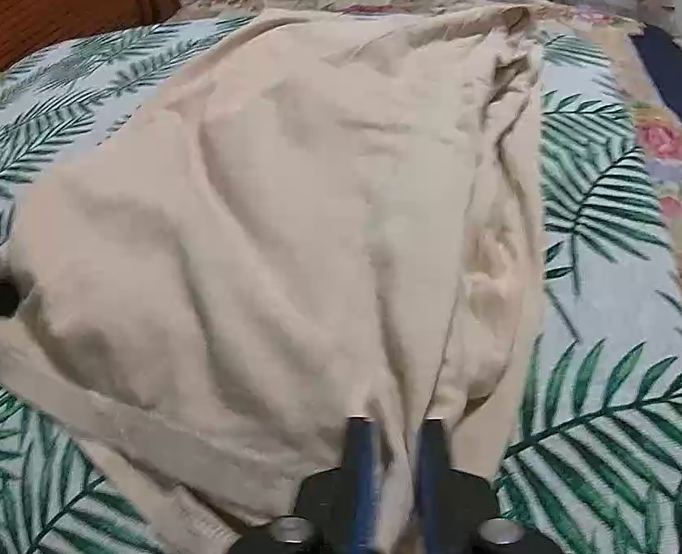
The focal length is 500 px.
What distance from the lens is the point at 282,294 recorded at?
0.526 ft

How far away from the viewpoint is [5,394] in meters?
0.169

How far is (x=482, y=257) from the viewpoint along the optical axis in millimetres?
171

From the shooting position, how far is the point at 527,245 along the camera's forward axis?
0.599 ft

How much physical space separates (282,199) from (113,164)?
9.2cm

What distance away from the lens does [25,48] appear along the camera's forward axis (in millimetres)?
927

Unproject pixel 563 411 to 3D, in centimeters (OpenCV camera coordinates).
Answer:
(6.8, 4.1, 14.3)

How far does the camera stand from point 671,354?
0.151m

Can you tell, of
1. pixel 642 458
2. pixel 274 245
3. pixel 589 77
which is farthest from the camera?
pixel 589 77

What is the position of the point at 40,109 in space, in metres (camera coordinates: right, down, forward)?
(-0.254, -0.141, 0.354)

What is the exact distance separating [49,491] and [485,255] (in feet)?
0.567

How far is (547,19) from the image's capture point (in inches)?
45.45

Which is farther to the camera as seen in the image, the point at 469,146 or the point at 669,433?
the point at 469,146

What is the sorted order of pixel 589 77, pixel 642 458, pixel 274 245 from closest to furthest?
pixel 642 458, pixel 274 245, pixel 589 77

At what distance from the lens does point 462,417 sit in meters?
0.141

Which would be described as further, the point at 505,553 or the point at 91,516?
the point at 91,516

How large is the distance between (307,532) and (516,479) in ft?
0.265

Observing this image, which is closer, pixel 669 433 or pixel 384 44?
pixel 669 433

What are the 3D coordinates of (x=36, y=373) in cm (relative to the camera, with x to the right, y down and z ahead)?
(-11.8, 3.4, 16.7)

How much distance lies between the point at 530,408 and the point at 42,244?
0.195 meters

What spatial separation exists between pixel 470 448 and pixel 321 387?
4.6cm

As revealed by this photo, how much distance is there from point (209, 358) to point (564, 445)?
0.112 metres

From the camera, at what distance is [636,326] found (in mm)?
161
